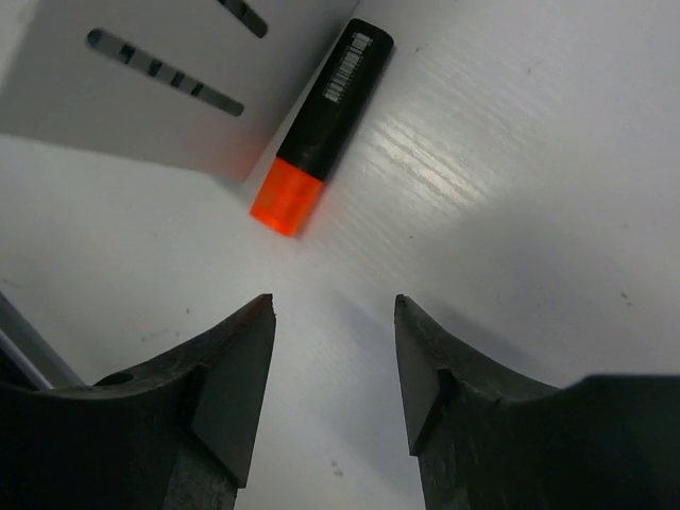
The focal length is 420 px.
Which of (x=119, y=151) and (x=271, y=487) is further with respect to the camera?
(x=271, y=487)

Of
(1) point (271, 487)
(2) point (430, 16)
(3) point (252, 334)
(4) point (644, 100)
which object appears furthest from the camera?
(1) point (271, 487)

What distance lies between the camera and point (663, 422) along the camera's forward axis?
0.032 m

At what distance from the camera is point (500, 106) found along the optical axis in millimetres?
185

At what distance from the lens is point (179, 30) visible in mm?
129

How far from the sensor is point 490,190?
18.8 centimetres

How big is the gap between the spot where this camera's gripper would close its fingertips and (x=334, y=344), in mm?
70

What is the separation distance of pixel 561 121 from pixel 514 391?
0.151 metres

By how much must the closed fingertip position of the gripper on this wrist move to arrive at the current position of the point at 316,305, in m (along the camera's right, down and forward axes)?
(-0.011, 0.008, 0.065)

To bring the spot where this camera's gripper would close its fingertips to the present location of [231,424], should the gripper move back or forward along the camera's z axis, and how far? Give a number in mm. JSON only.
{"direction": "back", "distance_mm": 52}

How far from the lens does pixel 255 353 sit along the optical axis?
0.397 ft

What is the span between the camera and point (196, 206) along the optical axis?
0.231 metres

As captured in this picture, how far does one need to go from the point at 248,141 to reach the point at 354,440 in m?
0.159

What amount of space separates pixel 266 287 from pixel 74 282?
0.133 metres

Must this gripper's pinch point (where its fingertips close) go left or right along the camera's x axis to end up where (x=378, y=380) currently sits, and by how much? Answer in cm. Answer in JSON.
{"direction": "right", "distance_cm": 2.0}

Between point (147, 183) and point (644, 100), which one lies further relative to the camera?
point (147, 183)

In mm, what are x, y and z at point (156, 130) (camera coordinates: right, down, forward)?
(-69, -44, 149)

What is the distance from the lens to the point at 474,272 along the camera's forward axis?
0.192 meters

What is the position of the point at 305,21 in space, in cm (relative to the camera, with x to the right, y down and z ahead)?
(-1.9, -9.7, 17.5)

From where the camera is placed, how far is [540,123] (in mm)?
181

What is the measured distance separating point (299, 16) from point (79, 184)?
0.578ft

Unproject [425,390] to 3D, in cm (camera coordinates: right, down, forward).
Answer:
(1.6, 2.9, 8.8)

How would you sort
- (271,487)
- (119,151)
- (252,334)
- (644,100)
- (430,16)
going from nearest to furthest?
(252,334) < (119,151) < (644,100) < (430,16) < (271,487)

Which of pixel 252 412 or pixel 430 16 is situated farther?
pixel 430 16

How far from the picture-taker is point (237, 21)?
145 mm

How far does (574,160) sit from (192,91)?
157mm

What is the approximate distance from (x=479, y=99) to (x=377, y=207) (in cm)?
6.7
